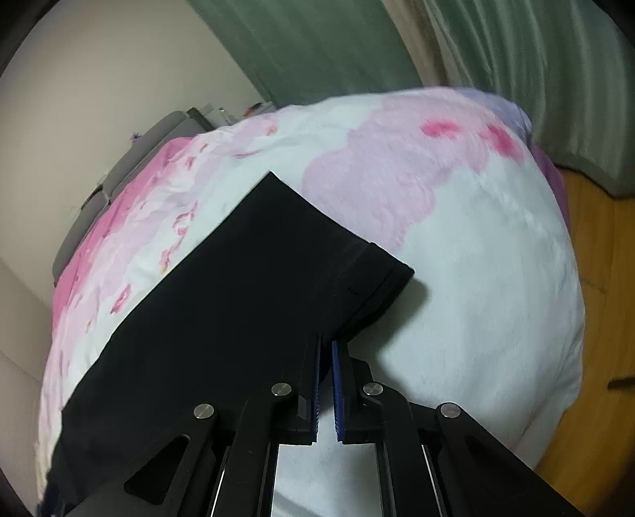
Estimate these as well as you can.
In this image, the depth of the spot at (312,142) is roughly 251 mm.
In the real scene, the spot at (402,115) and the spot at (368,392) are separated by 221 mm, point to point.
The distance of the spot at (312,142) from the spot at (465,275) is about 205 mm.
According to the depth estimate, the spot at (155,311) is 213 mm from the camera.
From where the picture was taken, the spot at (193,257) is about 237 mm away.
